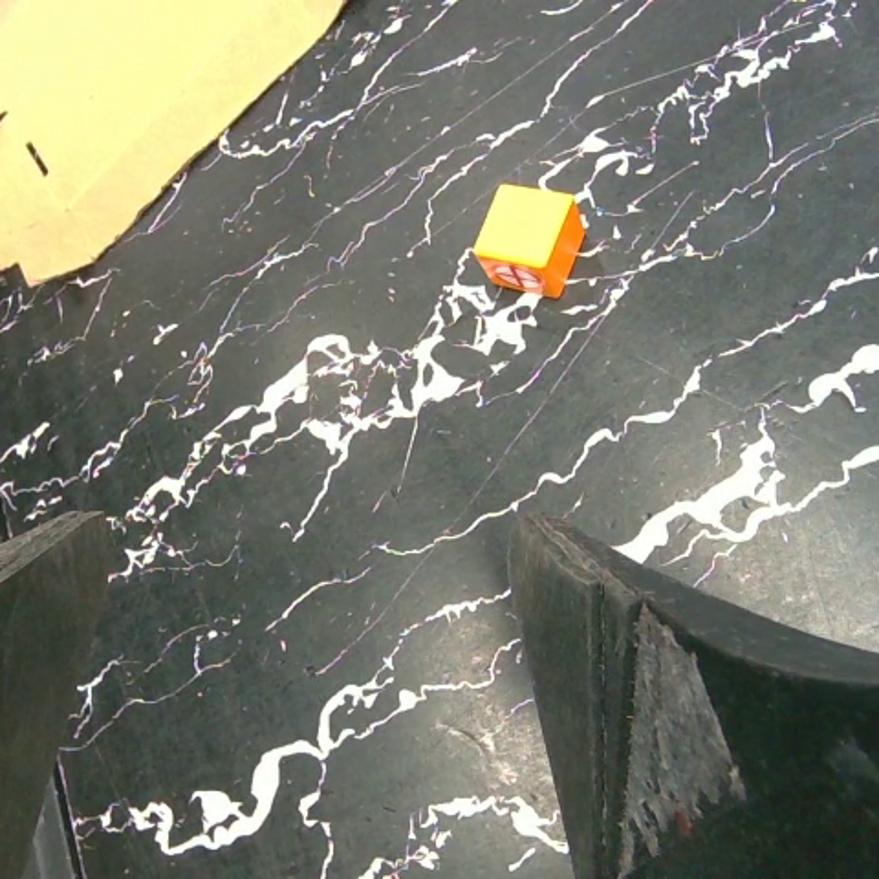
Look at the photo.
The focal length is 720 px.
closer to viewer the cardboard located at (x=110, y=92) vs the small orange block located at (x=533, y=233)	small orange block
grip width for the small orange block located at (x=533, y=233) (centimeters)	4
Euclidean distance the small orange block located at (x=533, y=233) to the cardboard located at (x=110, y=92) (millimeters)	291
